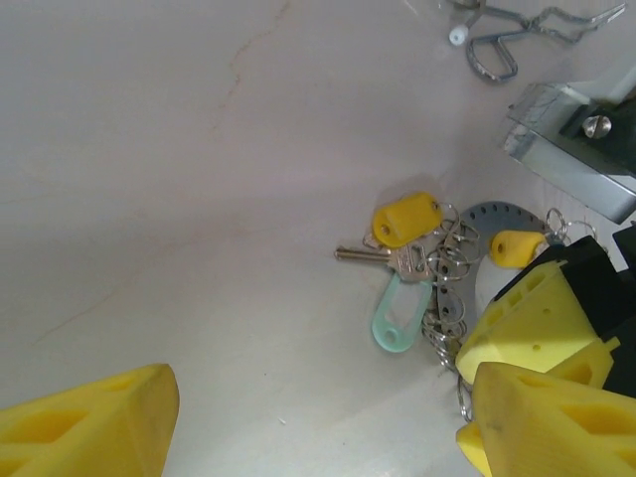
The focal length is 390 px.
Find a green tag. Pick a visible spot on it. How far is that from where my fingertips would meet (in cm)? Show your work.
Where the fingertips would meet: at (325, 383), depth ≈ 9.4 cm
Green tag: at (400, 313), depth ≈ 19.3 cm
Forward = object depth − fingertip depth = 19.3 − 9.4 = 9.9 cm
Right of the fingertips ≈ 3.9 cm
Down from the fingertips ≈ 0.2 cm
Total distance = √(forward² + right² + down²) = √(9.9² + 3.9² + 0.2²) = 10.6 cm
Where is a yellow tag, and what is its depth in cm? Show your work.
Position in the image: (405, 219)
Opposite edges: (398, 199), (415, 240)
Span in pixels = √((415 − 398)² + (240 − 199)²) = 44 px
Actual span ≈ 2.4 cm
Distance from the camera = focal length × actual span ÷ span in pixels = 390 × 2.4 ÷ 44 = 21.3 cm
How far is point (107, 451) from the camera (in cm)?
6.6
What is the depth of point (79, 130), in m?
0.152
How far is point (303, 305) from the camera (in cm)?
17.2
